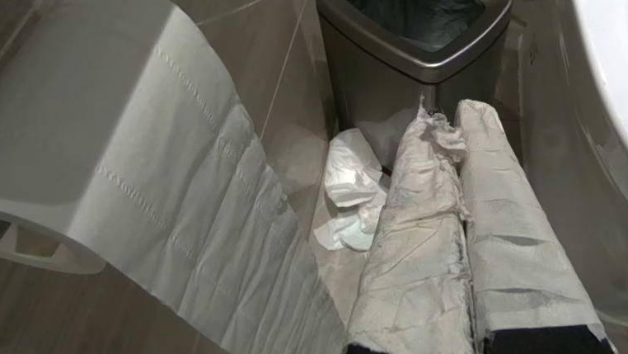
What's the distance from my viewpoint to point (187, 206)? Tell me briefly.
The camera depth at point (187, 206) is 25.0 centimeters.
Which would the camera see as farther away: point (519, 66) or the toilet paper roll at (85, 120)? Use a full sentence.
Between the toilet paper roll at (85, 120) and point (519, 66), the one that lies farther from the camera is point (519, 66).
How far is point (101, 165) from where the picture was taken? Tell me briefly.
The camera depth at point (101, 165) is 19.6 centimeters.
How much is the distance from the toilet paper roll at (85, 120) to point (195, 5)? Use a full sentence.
The straight-line distance between the toilet paper roll at (85, 120) and point (195, 5) is 25.3 centimeters.
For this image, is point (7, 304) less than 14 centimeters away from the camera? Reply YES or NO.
NO
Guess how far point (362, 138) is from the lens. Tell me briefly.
The picture puts point (362, 138) at a depth of 85.5 centimeters.
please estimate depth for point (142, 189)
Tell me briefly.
The z-distance from the camera to point (142, 189) is 21.5 centimeters.
